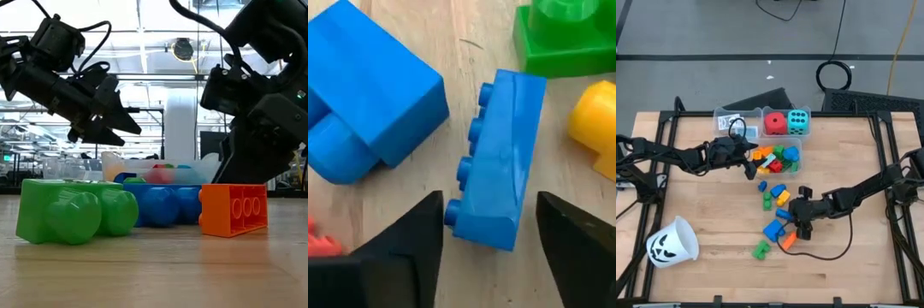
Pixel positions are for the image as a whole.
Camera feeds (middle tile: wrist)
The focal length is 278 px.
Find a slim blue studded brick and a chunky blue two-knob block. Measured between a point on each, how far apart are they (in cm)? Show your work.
Slim blue studded brick: at (496, 158), depth ≈ 9.0 cm
Chunky blue two-knob block: at (353, 94), depth ≈ 9.9 cm
Offset across the image ≈ 5.6 cm
Depth offset = 9.9 − 9.0 = 0.9 cm
Straight-line distance = √(offset across the image² + depth offset²) = √(5.6² + 0.9²) = 5.7 cm
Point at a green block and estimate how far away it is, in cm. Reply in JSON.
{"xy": [589, 34], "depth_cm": 12.0}
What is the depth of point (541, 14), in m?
0.113
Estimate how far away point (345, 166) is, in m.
0.100
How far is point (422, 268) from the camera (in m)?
0.071
